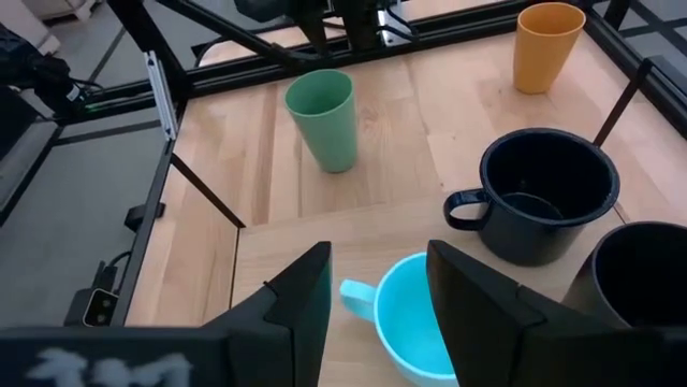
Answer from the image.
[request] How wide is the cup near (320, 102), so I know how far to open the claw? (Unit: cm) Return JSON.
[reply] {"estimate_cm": 7.2}
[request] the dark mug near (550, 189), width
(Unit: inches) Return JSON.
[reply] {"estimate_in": 3.7}
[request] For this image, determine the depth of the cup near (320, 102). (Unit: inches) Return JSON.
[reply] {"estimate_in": 18.0}
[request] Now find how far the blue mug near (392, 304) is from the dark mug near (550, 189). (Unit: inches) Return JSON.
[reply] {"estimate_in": 8.1}
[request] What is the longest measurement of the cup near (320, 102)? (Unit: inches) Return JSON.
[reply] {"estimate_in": 5.2}
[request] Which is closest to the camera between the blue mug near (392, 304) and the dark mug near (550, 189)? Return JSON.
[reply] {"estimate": "blue mug"}
